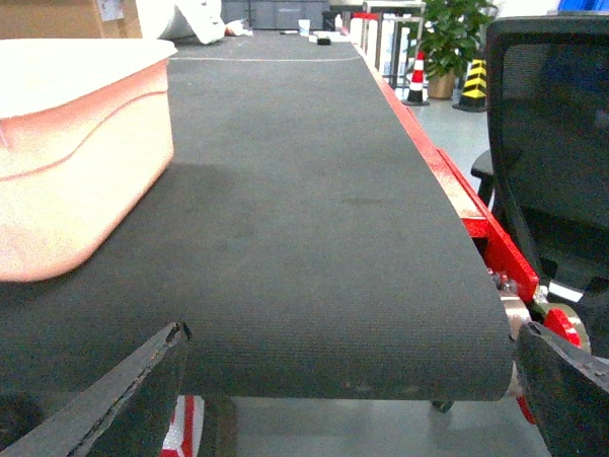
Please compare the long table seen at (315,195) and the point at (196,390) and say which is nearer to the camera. the point at (196,390)
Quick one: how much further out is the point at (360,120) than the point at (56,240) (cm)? ~46.7cm
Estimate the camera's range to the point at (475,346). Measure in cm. ~28.6cm
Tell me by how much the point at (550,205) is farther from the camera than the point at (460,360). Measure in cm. ~52.3cm
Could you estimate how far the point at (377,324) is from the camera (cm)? ~29.3cm
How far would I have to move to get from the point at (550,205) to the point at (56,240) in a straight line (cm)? ~84.9cm
